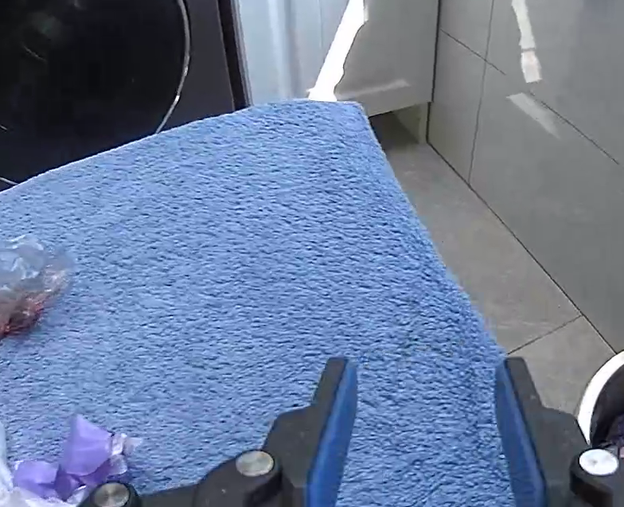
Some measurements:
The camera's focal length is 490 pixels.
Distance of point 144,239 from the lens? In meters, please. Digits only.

0.313

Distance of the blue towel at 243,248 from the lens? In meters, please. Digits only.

0.297

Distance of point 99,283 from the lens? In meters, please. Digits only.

0.293

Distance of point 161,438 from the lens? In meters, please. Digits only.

0.221

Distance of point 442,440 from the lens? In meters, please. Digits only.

0.203

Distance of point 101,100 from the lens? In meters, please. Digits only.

0.748

